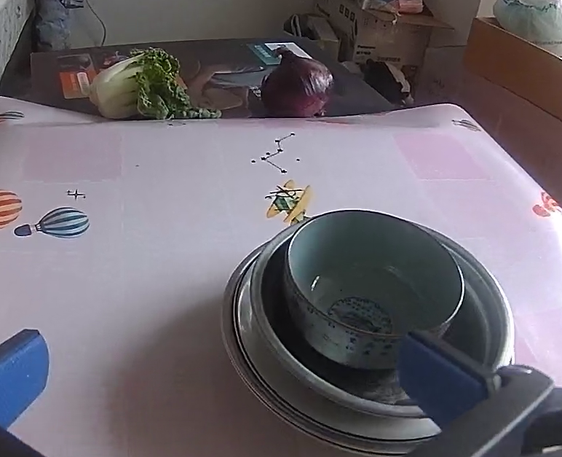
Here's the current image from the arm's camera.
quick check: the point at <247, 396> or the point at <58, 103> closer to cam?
point at <247, 396>
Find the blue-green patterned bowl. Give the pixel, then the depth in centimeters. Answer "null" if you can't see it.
<372, 286>, 37.2cm
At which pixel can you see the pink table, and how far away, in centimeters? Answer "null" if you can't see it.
<131, 236>, 43.0cm
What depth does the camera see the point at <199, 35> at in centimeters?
191.4
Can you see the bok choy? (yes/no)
yes
